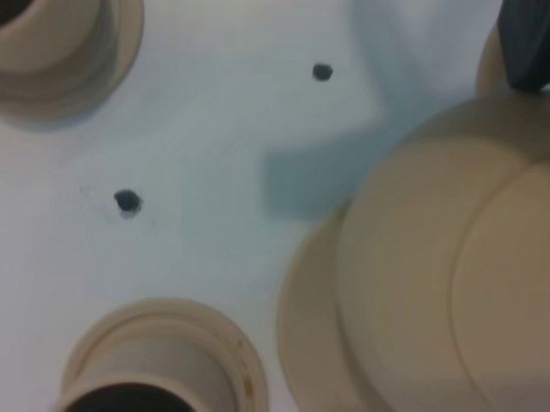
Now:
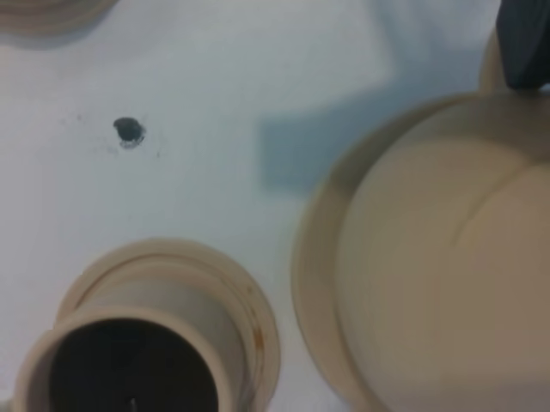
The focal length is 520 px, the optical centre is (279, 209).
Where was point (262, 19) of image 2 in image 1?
out of view
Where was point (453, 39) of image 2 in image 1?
out of view
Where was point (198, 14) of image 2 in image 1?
out of view
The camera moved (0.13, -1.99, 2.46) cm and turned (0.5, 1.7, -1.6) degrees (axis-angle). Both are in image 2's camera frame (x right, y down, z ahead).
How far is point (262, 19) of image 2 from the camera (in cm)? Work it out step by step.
In image 1: out of view, so can't triangulate
Estimated depth ≈ 18.1 cm
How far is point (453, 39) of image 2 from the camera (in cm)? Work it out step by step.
In image 1: out of view, so can't triangulate
Estimated depth ≈ 18.4 cm
